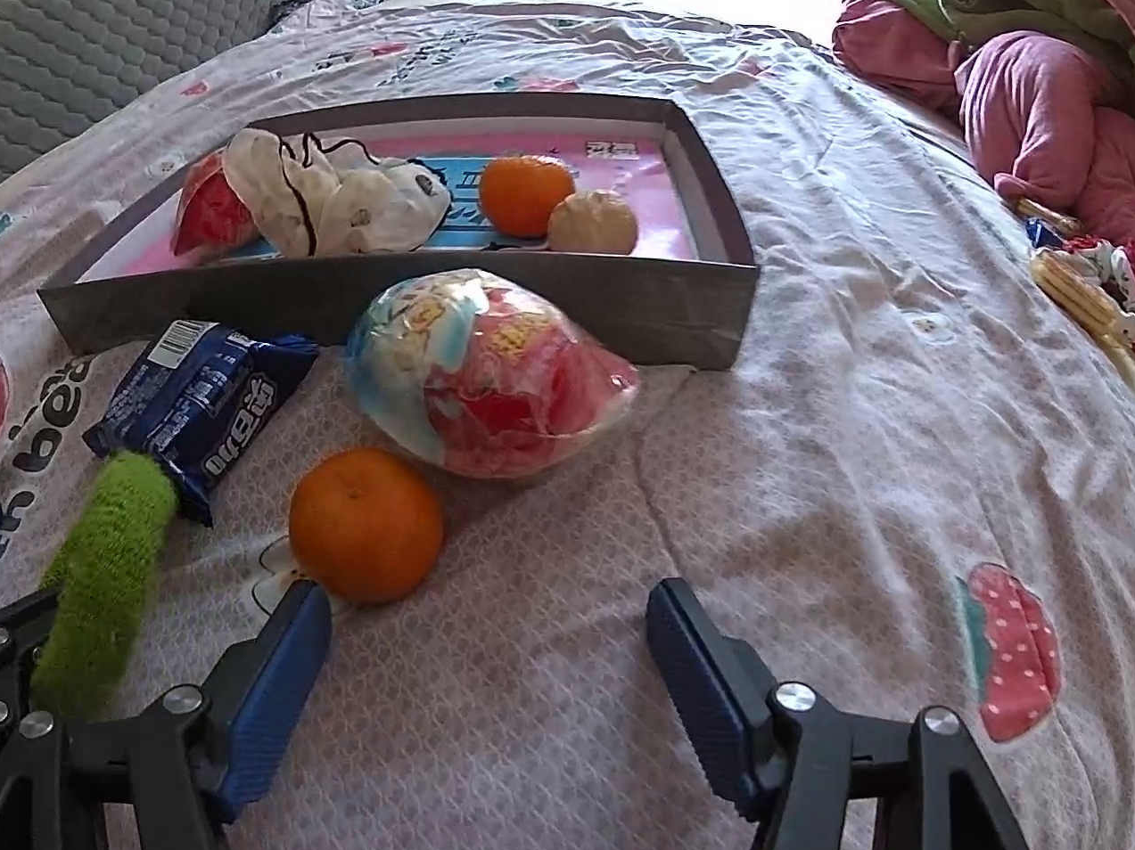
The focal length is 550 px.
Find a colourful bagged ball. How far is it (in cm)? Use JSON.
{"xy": [497, 377], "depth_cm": 11.6}
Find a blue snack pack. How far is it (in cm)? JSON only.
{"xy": [201, 405], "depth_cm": 14.2}
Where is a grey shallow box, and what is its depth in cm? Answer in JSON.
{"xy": [318, 293], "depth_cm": 16.9}
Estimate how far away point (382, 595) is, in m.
0.124
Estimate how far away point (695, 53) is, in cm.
49.9
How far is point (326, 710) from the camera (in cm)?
11.2
